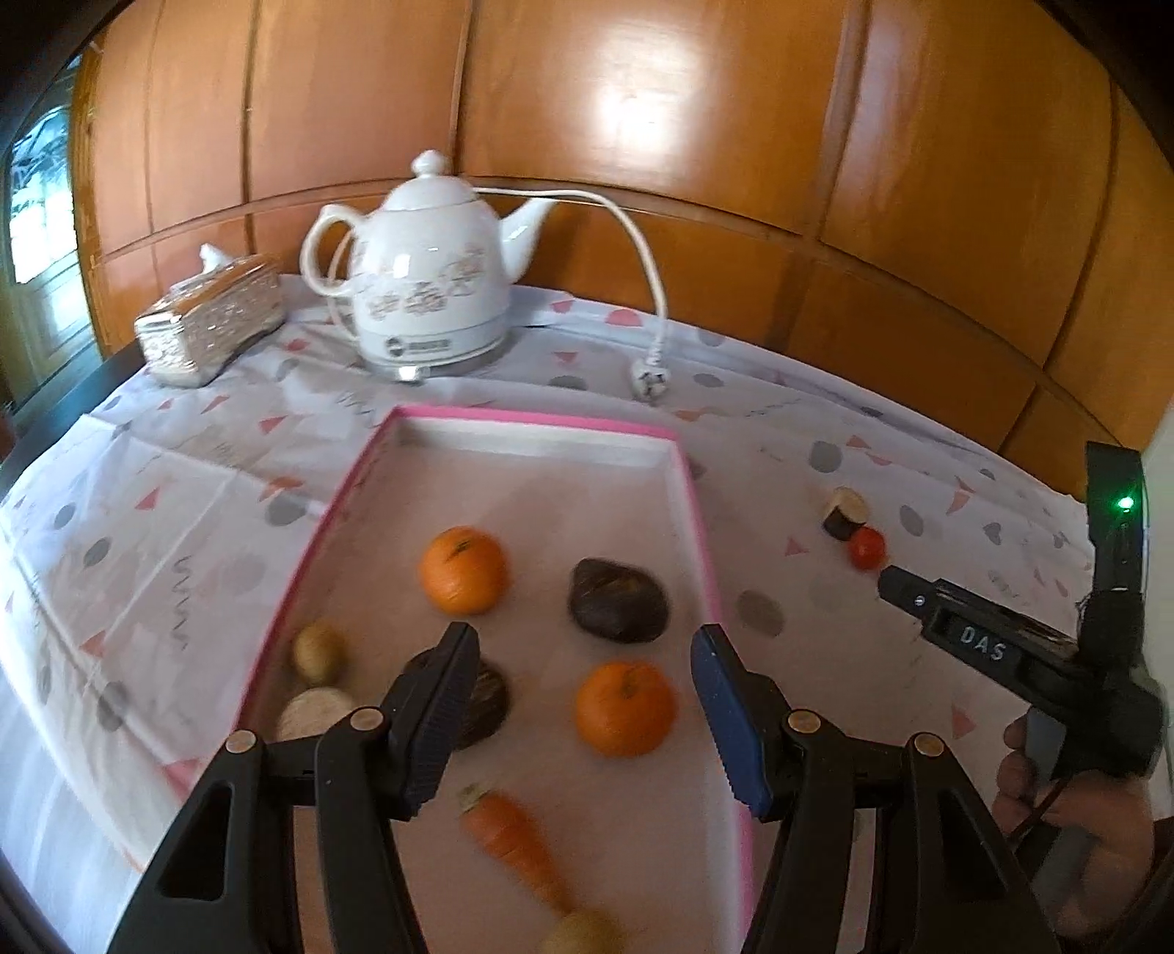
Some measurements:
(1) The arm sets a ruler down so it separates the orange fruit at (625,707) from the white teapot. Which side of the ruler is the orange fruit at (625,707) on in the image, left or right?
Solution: right
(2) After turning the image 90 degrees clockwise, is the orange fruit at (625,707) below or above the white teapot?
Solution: below
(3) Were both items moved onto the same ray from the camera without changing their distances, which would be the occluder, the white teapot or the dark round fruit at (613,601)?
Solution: the dark round fruit
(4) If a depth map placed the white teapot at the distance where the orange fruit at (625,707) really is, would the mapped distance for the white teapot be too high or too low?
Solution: too low
